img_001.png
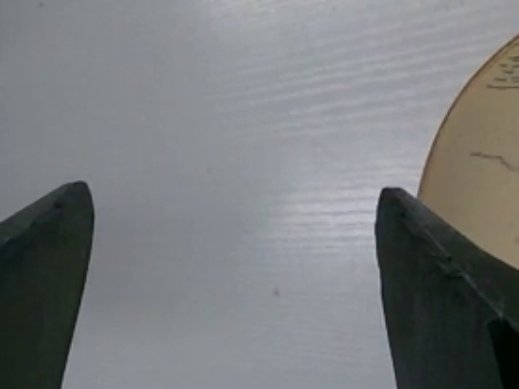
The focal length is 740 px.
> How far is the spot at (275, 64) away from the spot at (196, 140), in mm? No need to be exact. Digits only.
57
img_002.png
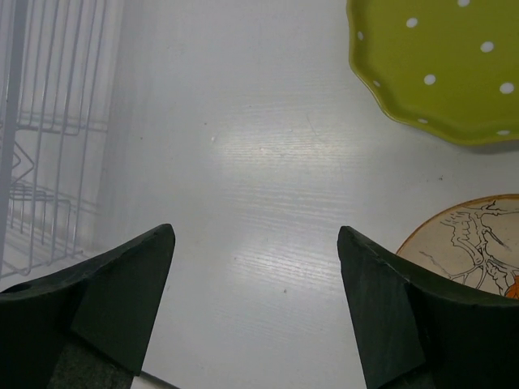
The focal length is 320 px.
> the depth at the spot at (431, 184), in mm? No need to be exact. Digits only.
236
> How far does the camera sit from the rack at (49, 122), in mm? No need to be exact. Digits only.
467
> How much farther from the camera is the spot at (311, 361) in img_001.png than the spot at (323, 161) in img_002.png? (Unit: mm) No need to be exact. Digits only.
67
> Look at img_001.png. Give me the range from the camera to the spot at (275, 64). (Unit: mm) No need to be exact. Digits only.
306
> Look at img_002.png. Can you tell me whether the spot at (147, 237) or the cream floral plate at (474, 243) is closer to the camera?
spot at (147, 237)
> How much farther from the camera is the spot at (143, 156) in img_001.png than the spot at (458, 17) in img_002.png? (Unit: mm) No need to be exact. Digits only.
137
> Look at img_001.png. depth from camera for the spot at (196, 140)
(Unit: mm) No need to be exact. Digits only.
340
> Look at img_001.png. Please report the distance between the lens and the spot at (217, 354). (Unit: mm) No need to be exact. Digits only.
371
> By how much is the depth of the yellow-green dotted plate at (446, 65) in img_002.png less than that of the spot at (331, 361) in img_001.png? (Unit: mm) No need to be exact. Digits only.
108
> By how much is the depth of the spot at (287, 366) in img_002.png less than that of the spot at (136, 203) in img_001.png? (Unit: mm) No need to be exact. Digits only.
80
